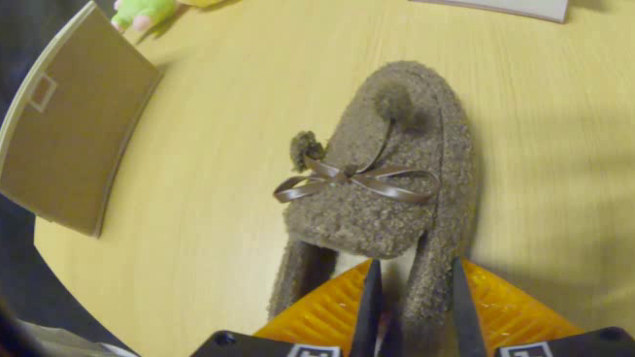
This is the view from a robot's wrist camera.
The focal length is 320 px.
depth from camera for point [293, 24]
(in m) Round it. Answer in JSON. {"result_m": 0.34}
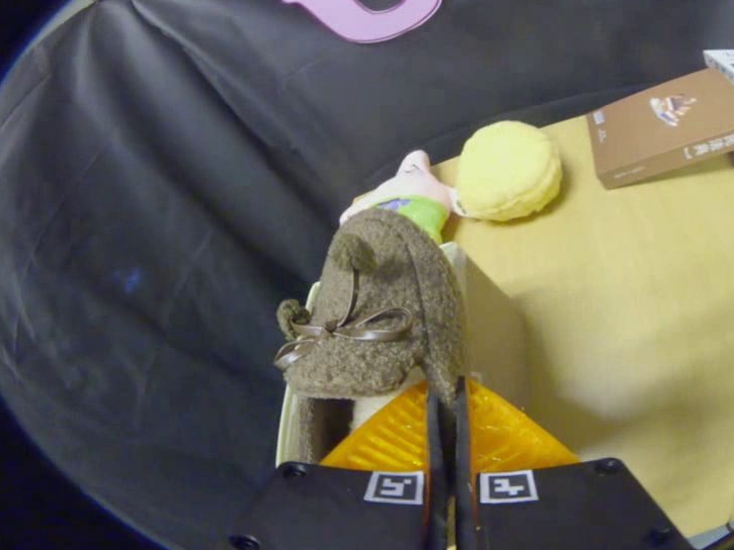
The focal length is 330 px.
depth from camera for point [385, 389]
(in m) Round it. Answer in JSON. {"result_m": 0.13}
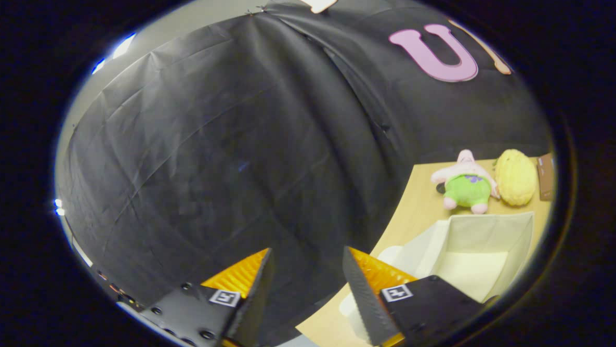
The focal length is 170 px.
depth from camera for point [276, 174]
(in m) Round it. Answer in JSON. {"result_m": 0.56}
